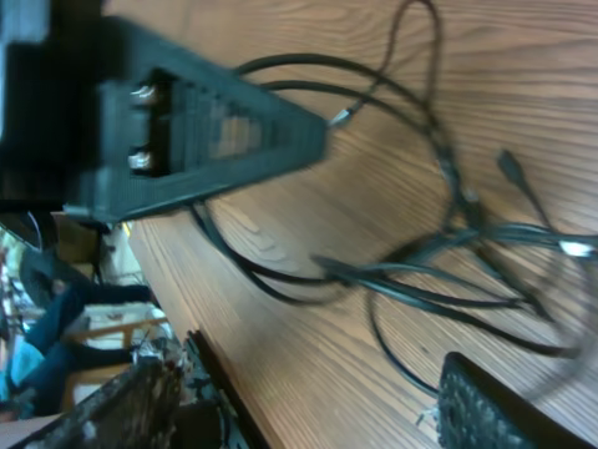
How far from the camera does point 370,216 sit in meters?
0.394

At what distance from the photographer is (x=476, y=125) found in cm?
32.0

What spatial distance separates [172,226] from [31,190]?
0.651 m

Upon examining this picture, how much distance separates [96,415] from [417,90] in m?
0.367

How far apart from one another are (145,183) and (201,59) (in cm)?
4.4

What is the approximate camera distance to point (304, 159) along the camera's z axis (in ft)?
0.468

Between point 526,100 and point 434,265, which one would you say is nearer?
point 526,100

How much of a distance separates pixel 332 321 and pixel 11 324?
291.6 centimetres

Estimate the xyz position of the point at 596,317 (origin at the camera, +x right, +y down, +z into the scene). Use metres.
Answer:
(0.187, 0.058, 0.245)

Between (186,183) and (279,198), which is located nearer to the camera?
(186,183)

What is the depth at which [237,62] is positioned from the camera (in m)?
0.637

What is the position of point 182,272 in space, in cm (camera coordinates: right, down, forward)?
(-19.9, 8.2, 70.3)

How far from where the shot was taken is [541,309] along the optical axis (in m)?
0.269

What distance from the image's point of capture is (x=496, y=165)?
0.304 m

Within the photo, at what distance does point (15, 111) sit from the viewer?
0.365 feet

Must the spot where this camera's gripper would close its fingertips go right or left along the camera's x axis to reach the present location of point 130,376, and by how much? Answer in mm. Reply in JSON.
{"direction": "left", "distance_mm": 36}

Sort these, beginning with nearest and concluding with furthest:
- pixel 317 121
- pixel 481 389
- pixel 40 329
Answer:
pixel 481 389, pixel 317 121, pixel 40 329

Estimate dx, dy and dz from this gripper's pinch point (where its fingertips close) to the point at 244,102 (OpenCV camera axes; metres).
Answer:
(-0.022, -0.075, 0.041)

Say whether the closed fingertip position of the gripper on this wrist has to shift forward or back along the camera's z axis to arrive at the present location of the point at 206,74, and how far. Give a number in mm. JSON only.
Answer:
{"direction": "forward", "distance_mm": 37}

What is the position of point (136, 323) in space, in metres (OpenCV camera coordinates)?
(-0.993, 0.608, 2.517)

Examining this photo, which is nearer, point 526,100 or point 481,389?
point 481,389

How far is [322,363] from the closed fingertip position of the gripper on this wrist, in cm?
34.9

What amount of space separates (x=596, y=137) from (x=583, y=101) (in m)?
0.027

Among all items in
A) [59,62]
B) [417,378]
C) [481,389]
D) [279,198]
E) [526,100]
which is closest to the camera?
[481,389]

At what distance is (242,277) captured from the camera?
55.9 cm

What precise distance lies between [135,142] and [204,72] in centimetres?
3.2

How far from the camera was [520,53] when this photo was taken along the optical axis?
29.8cm
